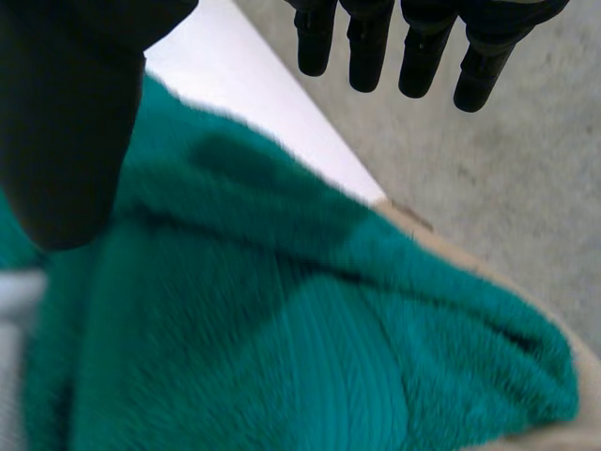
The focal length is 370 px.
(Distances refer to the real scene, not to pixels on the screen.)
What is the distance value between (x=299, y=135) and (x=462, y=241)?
0.285 m

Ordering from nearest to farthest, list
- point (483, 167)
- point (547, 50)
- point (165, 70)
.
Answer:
point (165, 70) → point (547, 50) → point (483, 167)

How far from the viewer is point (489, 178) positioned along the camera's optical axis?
502 mm

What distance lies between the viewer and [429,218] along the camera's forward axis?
55.5 cm

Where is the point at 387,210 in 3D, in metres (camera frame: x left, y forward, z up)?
(-0.077, 0.315, 0.010)

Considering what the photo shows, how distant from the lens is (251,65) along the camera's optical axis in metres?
0.509

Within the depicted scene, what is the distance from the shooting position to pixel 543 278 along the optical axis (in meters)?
0.506

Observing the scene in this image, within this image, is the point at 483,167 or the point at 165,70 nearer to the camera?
the point at 165,70

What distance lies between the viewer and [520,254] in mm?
511

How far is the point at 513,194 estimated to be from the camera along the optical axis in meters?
0.494

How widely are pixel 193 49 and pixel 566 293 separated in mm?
577

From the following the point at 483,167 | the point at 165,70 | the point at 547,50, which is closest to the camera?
the point at 165,70

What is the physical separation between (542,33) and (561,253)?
0.907ft

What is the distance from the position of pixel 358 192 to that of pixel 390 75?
17.9cm

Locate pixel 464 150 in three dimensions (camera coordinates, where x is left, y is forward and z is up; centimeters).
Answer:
(-23.0, 50.7, 9.8)

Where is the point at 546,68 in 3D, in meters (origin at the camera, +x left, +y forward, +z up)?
(-0.298, 0.439, 0.185)

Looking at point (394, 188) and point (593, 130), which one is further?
point (394, 188)

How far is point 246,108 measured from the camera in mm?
433

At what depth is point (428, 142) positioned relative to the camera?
20.66 inches

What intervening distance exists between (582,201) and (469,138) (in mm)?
158

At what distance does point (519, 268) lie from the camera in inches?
20.33

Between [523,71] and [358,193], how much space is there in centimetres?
24.9

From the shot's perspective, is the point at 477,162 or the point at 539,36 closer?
the point at 539,36
